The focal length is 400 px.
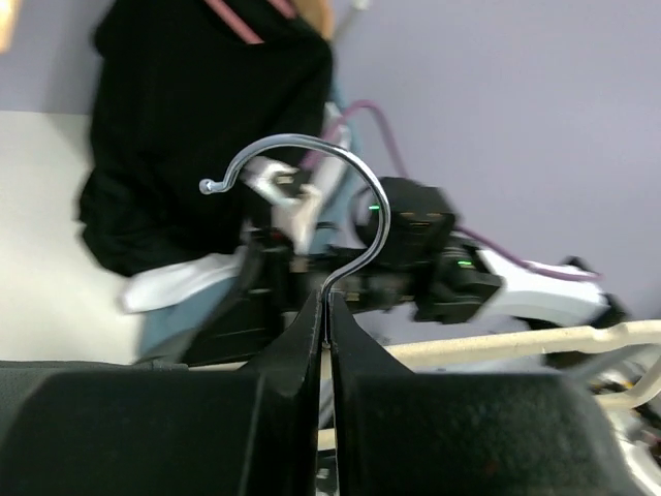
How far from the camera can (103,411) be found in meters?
0.032

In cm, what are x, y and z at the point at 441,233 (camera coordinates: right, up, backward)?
(8.7, 1.5, -31.9)

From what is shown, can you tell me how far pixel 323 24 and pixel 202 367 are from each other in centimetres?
51.4

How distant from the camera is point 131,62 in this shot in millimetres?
617

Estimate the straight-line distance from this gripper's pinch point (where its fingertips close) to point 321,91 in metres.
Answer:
0.426

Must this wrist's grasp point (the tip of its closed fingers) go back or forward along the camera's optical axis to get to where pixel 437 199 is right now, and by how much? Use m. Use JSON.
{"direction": "forward", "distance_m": 0.169}

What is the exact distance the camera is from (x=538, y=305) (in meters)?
0.416

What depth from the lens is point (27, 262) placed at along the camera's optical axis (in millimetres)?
521

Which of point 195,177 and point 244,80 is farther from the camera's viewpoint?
point 195,177

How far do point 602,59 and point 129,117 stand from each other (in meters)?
0.757

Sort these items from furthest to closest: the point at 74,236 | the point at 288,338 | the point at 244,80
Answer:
the point at 74,236 > the point at 244,80 > the point at 288,338

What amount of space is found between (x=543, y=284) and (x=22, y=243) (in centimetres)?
64.9

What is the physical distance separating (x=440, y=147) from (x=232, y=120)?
388mm

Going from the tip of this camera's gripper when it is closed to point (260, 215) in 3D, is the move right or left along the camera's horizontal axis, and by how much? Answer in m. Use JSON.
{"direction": "left", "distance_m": 0.094}

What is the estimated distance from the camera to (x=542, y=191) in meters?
0.721

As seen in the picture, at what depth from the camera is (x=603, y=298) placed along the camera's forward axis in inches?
17.94

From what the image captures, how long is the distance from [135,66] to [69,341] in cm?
41.7

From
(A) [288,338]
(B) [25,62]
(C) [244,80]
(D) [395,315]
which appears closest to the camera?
(A) [288,338]

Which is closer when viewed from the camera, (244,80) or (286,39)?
(286,39)

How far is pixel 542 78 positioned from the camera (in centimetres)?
65.6

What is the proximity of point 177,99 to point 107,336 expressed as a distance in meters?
0.353

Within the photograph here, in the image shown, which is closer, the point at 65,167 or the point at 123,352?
the point at 123,352

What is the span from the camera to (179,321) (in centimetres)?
58.0

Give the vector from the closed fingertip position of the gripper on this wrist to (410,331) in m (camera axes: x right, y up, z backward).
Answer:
(0.175, -0.156, -0.737)

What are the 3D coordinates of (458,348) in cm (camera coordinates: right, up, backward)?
(4.8, -3.7, -15.2)

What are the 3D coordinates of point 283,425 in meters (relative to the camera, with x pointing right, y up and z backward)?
(-0.006, -0.021, -0.047)

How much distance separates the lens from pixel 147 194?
692 mm
